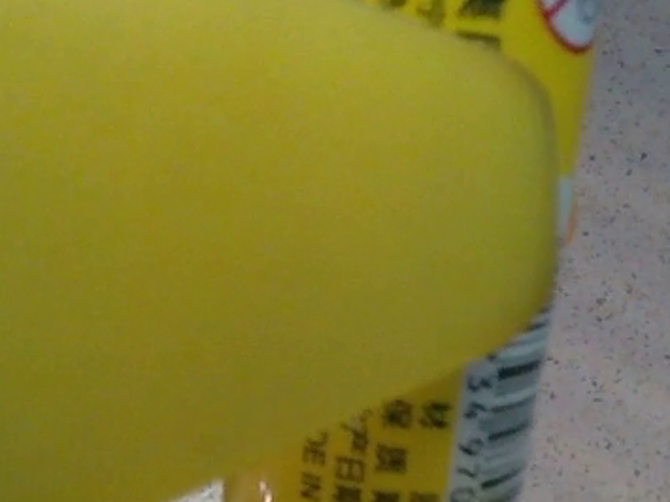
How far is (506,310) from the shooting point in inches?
1.58

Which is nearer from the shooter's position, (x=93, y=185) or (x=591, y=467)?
(x=93, y=185)

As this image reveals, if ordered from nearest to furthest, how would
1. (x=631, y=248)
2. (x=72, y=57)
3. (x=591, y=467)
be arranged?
1. (x=72, y=57)
2. (x=591, y=467)
3. (x=631, y=248)

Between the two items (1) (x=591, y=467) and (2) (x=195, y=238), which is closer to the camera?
(2) (x=195, y=238)

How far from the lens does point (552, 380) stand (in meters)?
0.36

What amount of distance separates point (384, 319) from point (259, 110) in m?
0.01

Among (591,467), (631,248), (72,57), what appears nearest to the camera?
(72,57)

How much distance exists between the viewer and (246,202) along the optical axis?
0.03m

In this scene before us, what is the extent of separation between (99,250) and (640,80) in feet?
1.42

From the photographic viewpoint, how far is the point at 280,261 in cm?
3.4

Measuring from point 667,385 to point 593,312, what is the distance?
0.05m

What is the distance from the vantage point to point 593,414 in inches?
13.76

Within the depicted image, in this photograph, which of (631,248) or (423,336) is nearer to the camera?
(423,336)

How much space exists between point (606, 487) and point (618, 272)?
4.25 inches

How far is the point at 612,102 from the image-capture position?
41.3 centimetres

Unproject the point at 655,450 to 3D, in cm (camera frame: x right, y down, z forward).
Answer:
(14.8, 9.2, 33.1)

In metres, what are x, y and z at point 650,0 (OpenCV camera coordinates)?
(0.182, -0.144, 0.429)

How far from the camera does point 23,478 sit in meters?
0.03

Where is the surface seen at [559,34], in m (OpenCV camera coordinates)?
(0.014, -0.013, 0.046)

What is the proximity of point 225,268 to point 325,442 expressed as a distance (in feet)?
0.07

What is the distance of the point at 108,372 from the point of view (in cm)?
3.1

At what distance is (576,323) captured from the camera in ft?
1.22

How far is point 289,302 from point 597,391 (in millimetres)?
351
